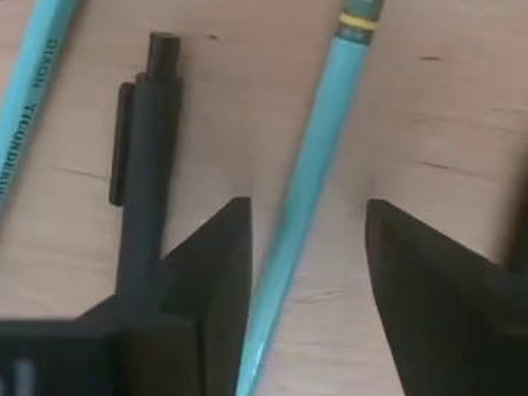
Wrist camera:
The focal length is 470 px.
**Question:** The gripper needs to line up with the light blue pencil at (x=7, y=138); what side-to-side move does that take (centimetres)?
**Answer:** 6.9 cm to the left

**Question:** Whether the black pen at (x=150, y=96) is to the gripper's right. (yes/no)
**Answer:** No

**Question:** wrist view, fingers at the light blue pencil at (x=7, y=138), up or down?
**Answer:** Up

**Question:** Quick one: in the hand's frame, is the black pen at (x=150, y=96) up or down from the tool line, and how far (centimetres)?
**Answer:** 2.9 cm up

